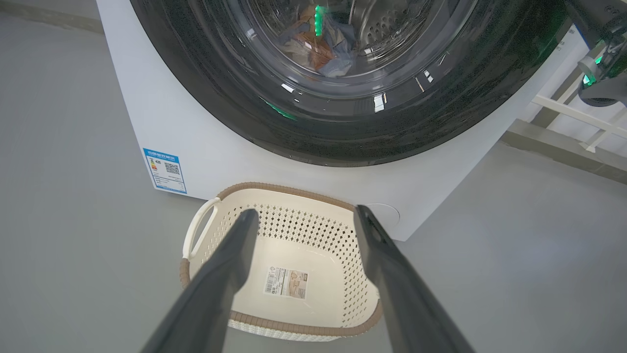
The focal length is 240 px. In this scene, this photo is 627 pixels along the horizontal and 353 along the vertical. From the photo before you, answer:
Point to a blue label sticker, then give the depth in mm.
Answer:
(165, 169), 471 mm

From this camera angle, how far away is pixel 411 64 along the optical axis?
0.318 meters

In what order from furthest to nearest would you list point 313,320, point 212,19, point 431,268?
point 431,268 → point 313,320 → point 212,19

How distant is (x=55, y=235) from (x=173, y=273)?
23.1 cm

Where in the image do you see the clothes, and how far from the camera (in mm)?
[318, 49], 405 mm

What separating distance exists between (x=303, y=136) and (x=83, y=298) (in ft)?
1.404

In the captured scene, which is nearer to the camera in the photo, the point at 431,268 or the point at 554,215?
the point at 431,268

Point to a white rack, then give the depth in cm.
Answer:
(578, 113), 114.4 cm

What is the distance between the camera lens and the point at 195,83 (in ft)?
1.015

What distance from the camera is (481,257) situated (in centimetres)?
60.9

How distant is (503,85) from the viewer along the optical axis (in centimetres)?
26.7

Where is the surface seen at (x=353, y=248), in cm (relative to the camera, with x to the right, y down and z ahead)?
(8.1, 15.0, 46.4)

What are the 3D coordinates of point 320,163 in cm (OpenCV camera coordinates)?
(1.3, -1.2, 37.6)

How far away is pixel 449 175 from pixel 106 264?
61.9 centimetres

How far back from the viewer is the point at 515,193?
873 millimetres

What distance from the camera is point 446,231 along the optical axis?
0.645 meters

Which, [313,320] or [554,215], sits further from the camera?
[554,215]

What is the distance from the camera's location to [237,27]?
11.86 inches

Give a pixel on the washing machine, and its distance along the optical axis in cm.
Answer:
(147, 113), 38.2 cm

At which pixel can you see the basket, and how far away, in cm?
[313, 230], 49.0 cm

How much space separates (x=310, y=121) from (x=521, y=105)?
0.293 metres

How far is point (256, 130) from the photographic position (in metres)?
0.345
